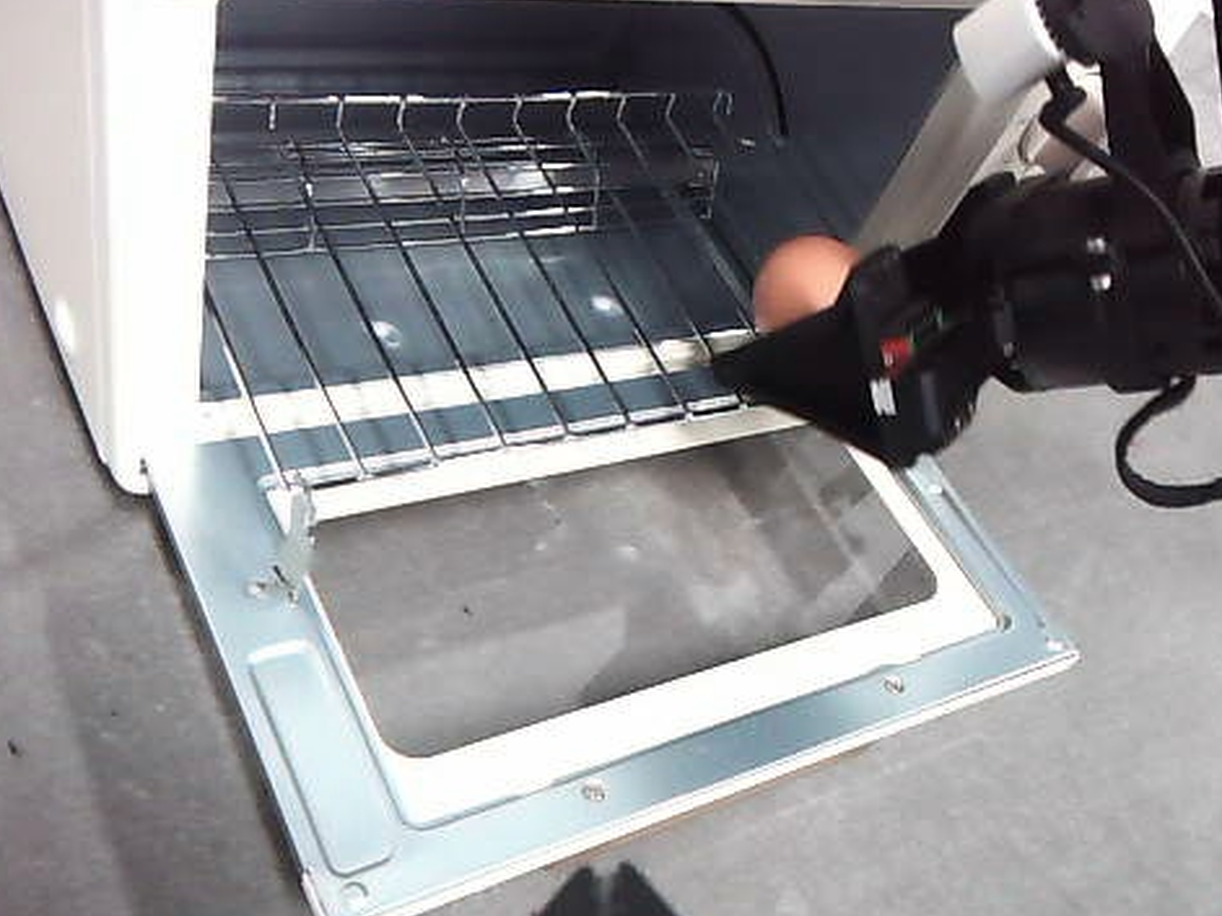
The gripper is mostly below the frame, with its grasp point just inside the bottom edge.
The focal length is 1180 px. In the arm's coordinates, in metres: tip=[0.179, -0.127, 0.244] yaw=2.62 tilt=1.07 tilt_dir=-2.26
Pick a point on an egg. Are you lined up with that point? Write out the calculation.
Egg: pixel (805, 273)
Going straight down, the gripper lands: below the picture
Offset right in the picture ≈ 0.108 m
Offset up in the picture ≈ 0.311 m
Picture right, in the arm's axes = (cos(yaw), sin(yaw)) = (cos(2.62), sin(2.62)) = (-0.867, 0.498)
Picture up, in the arm's axes = (-sin(yaw), cos(yaw)) = (-0.498, -0.867)
Move = offset right × picture right + offset up × picture up = 0.108 × (-0.867, 0.498) + 0.311 × (-0.498, -0.867) = (-0.249, -0.216) m
Goal = tip + move = (0.179, -0.127) + (-0.249, -0.216) = (-0.070, -0.343) m
Length of the move = √((-0.249)² + (-0.216)²) = 0.330 m
Lined up (within 0.02 m)? 0.330 ≥ 0.02, so no
